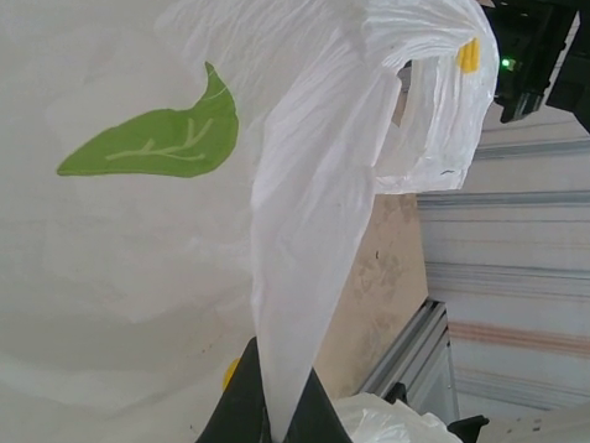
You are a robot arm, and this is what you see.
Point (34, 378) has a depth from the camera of 25.7 centimeters.
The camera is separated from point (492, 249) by 76.0 centimeters.
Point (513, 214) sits 72.6 centimeters from the camera.
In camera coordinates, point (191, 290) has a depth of 34.1 centimeters.
